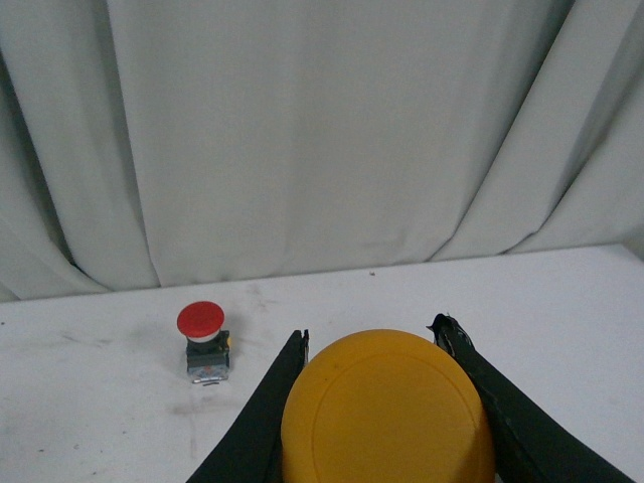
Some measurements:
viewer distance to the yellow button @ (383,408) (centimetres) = 6.8
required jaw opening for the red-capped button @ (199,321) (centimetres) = 3.7
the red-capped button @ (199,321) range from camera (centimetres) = 32.7
